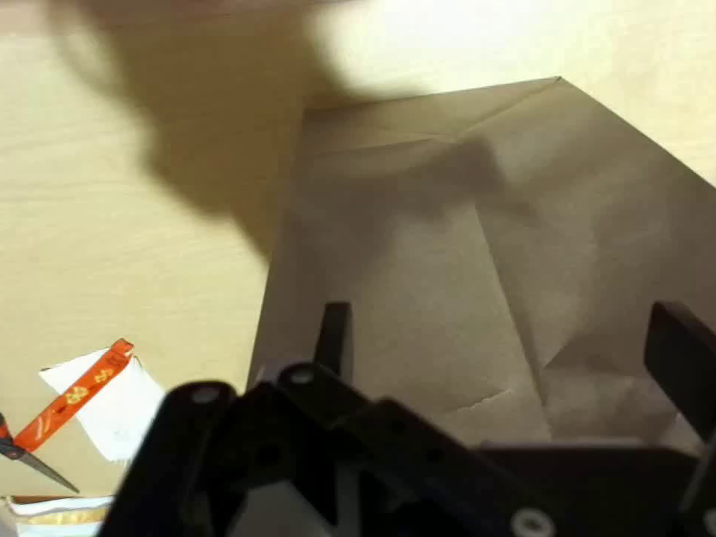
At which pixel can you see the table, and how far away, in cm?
[33,246], 52.9 cm

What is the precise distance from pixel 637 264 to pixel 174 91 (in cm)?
37.0

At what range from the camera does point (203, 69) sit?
436 millimetres

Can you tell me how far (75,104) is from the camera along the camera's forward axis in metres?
0.45

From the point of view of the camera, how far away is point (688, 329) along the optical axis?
13.3 cm

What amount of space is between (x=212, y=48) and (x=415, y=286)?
0.954ft

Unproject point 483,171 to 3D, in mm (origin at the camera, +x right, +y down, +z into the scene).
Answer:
(74, -57, 317)

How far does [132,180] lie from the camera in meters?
0.49

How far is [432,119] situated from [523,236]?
0.17m

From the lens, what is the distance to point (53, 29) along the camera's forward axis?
0.42 meters

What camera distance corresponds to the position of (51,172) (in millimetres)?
486

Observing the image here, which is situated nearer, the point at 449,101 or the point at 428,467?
the point at 428,467

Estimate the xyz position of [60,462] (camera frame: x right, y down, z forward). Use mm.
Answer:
(-366, 240, 708)

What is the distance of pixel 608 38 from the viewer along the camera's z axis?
42.2 centimetres

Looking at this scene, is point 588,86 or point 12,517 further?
point 12,517

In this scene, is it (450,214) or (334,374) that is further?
(450,214)

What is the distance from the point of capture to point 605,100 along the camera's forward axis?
0.45m

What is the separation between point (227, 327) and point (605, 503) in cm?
53.8
